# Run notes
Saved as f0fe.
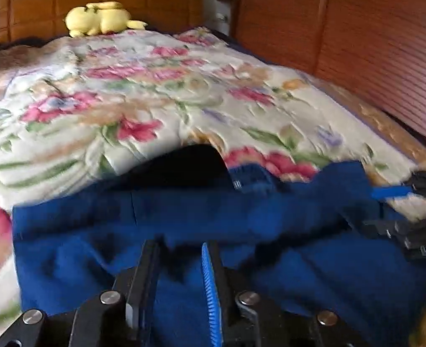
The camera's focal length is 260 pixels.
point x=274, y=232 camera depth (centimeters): 23.5
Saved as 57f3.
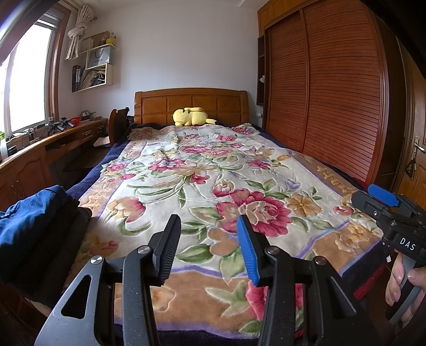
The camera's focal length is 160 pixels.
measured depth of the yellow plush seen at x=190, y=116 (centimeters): 164.1
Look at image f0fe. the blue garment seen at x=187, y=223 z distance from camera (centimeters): 24.0
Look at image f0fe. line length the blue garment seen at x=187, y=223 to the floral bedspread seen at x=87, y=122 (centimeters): 35.5
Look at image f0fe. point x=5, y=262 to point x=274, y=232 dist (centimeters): 28.2
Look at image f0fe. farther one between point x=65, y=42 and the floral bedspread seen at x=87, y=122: point x=65, y=42
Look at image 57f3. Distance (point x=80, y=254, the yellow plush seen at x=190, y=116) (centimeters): 159.7
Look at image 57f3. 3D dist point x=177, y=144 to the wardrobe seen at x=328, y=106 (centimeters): 117.5
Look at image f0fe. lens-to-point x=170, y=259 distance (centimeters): 20.5
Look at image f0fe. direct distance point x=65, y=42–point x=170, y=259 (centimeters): 135.7
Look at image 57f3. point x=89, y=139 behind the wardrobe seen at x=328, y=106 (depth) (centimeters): 52.8
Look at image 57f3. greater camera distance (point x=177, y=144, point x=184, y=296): point x=177, y=144
